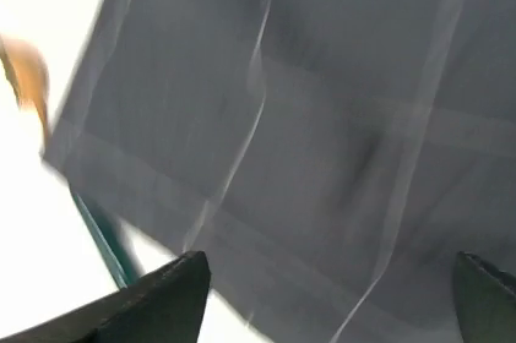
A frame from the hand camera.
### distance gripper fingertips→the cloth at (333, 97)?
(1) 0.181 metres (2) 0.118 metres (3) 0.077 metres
(3)

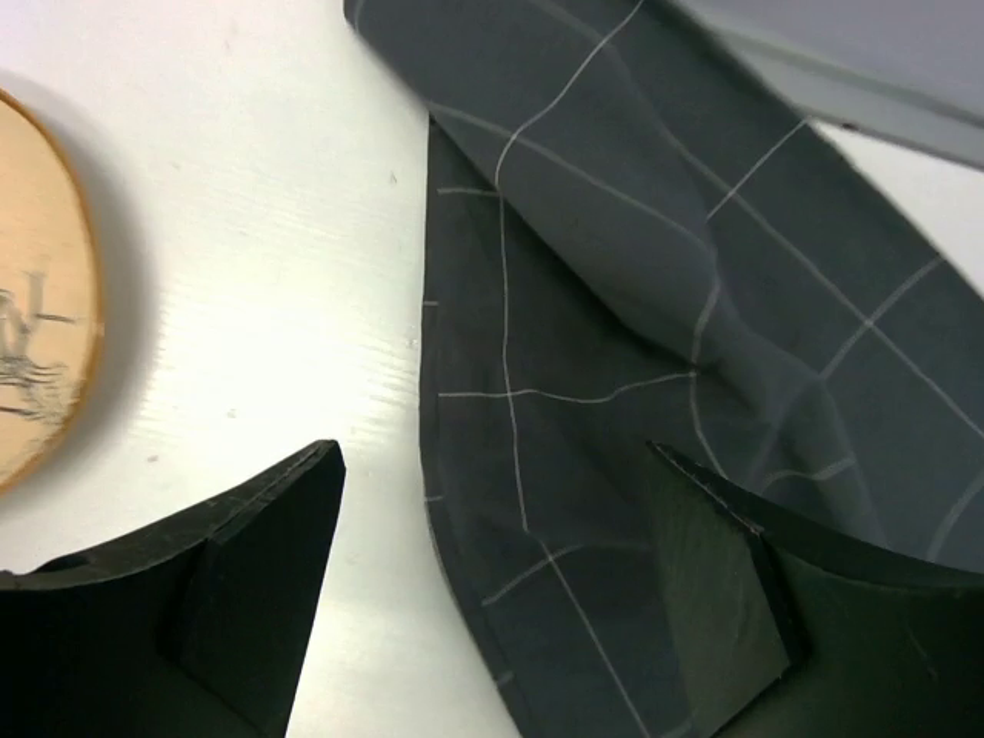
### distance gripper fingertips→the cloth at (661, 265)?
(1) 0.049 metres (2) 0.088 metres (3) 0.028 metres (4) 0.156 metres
(4)

